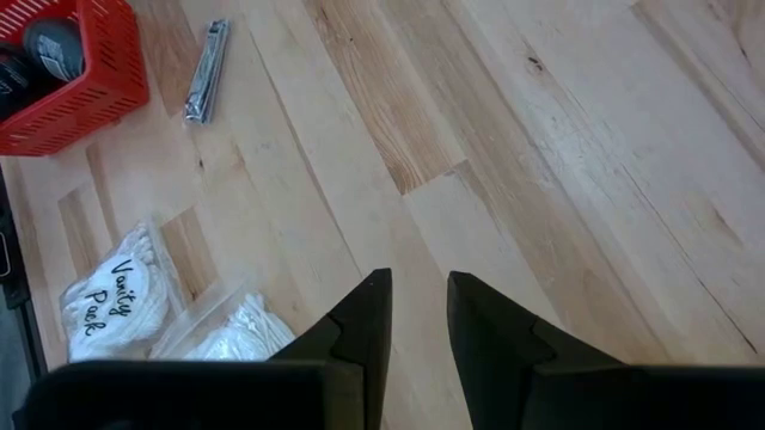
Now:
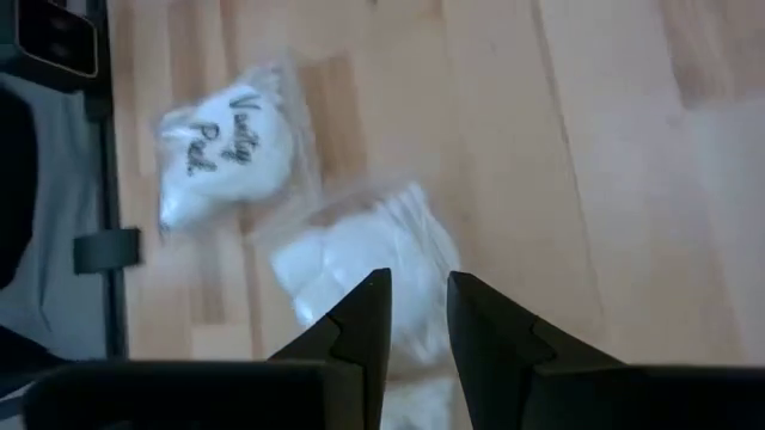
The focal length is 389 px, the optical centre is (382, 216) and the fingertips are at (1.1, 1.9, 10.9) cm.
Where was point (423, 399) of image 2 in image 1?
out of view
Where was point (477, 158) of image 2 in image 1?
[292, 260]
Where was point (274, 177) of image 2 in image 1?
[153, 317]
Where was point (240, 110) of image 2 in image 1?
[119, 274]
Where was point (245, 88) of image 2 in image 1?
[121, 256]
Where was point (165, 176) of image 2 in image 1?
[71, 339]
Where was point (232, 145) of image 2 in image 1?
[116, 302]
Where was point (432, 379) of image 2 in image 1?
out of view
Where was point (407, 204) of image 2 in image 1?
[251, 310]
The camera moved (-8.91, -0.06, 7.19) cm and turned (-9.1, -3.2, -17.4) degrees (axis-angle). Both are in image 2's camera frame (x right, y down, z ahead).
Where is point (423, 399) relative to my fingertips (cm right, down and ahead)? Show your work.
In image 1: out of view, so can't triangulate
Depth ≈ 16.5 cm
Right of the camera = (x - centre x) × depth / focal length = (423 - 382) × 16.5 / 389 = 1.7 cm
Down from the camera = (y - centre y) × depth / focal length = (399 - 216) × 16.5 / 389 = 7.8 cm
From the fingertips = (right, down, depth) - fingertips = (1.7, 7.8, 16.5) - (1.1, 1.9, 10.9) = (0.6, 5.9, 5.6) cm
Would the fingertips close on that exact spot? no
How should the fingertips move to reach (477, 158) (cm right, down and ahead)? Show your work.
In image 1: (292, 260)
Lens distortion: small
With the camera's turn undone = (292, 260) rotated by (9.1, 3.2, 17.4) degrees = (315, 173)
Disparity in x = 315 - 477 = -162 px
Pixels from centre = 315 - 382 = -67 px
Depth = (focal length × move right - pixels from centre × move ahead) / disparity = (389 × (-8.91) - (-67) × 7.19) / (-162) = (-3465.99 - (-481.73)) / (-162) = -2984.26 / (-162) = 18.4 cm
Right of the camera = (x - centre x) × depth / focal length = (477 - 382) × 18.4 / 389 = 4.5 cm
Down from the camera = (y - centre y) × depth / focal length = (158 - 216) × 18.4 / 389 = -2.7 cm
From the fingertips = (right, down, depth) - fingertips = (4.5, -2.7, 18.4) - (1.1, 1.9, 10.9) = (3.4, -4.6, 7.5) cm
Would the fingertips close on that exact spot? no
